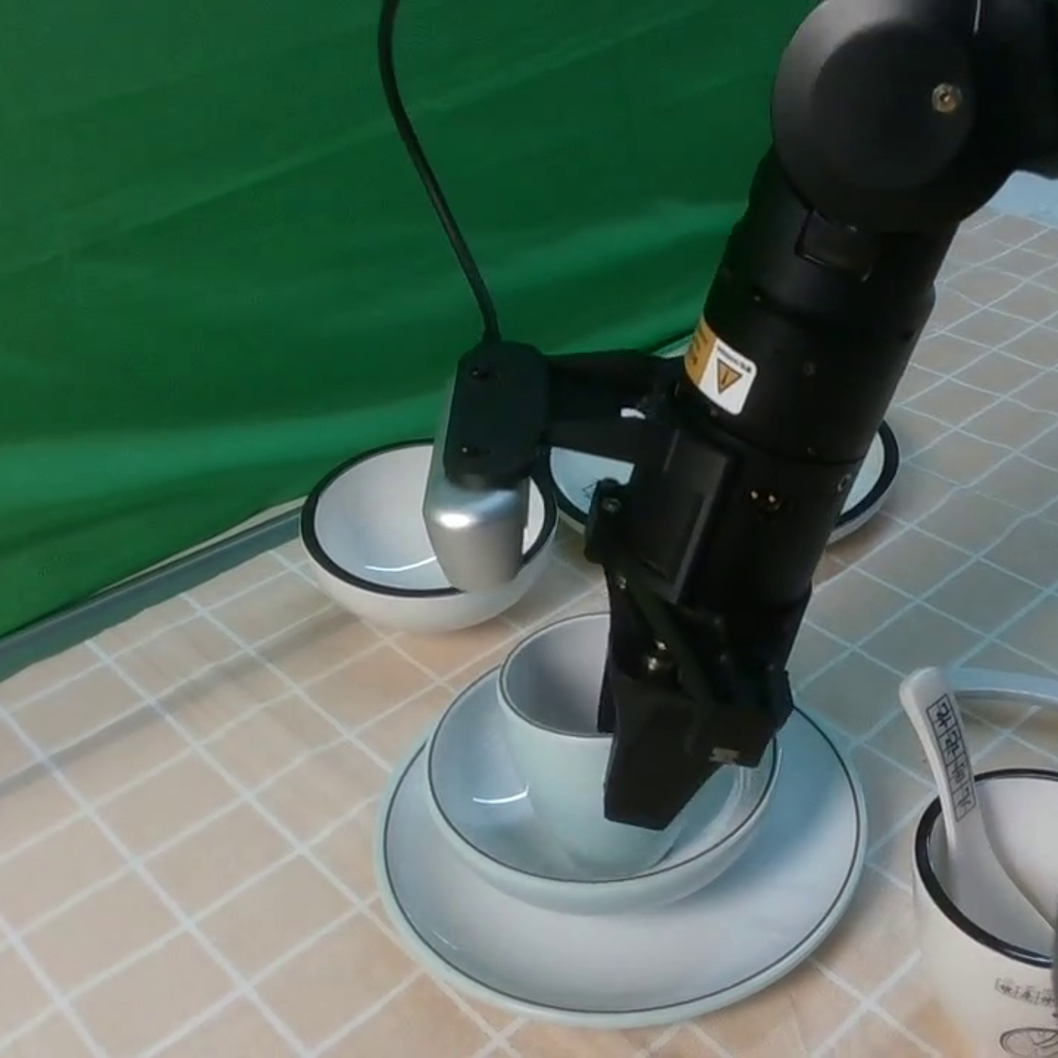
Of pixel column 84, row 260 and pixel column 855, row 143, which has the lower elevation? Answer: pixel column 84, row 260
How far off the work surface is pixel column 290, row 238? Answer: 5.2 inches
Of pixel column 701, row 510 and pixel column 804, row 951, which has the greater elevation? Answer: pixel column 701, row 510
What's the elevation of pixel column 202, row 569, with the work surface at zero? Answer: 0.0 inches
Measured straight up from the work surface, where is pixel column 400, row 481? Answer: 1.9 inches
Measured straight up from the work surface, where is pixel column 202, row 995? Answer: 0.0 inches
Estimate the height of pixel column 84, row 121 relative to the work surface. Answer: 8.2 inches
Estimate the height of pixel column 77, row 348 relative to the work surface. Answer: 4.4 inches
